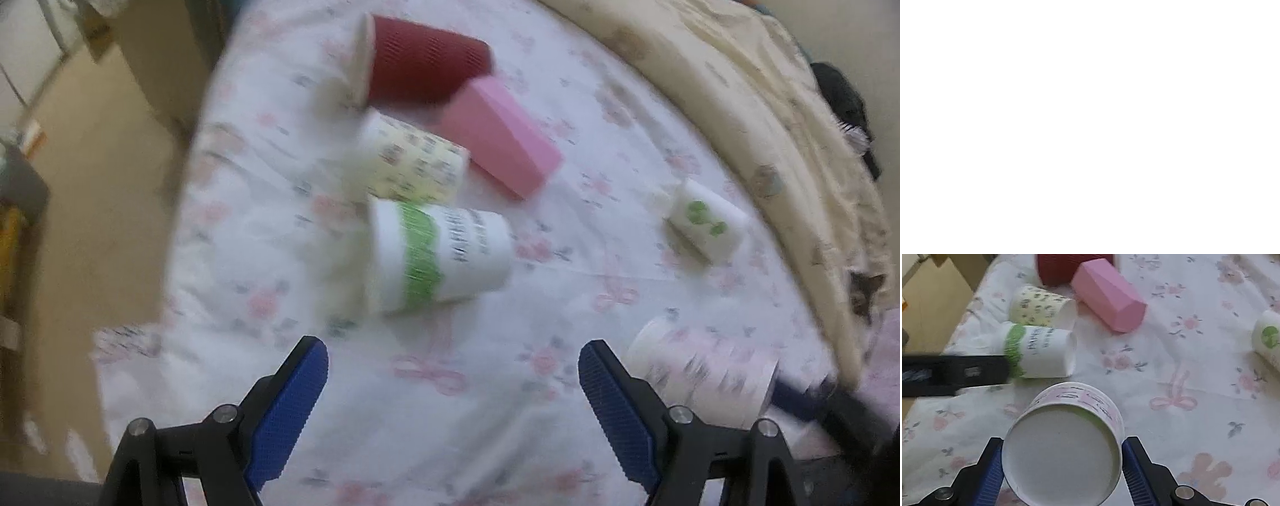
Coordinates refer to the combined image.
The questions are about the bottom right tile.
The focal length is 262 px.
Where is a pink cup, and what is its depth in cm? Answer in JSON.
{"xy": [1109, 296], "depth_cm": 29.6}
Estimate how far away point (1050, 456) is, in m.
0.102
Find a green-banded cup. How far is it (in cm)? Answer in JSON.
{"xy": [1040, 351], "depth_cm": 26.9}
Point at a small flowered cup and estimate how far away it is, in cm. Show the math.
Position in the image: (1040, 306)
Edges: (1010, 302), (1075, 310)
Apparent size = √((1075 - 1010)² + (310 - 302)²) = 65 px
Physical size ≈ 8.3 cm
Distance from the camera = focal length × physical size / apparent size = 262 × 8.3 / 65 = 33.5 cm
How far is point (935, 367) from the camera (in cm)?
11.3
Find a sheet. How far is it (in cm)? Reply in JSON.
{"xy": [1223, 366], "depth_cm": 25.3}
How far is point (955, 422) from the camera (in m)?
0.302
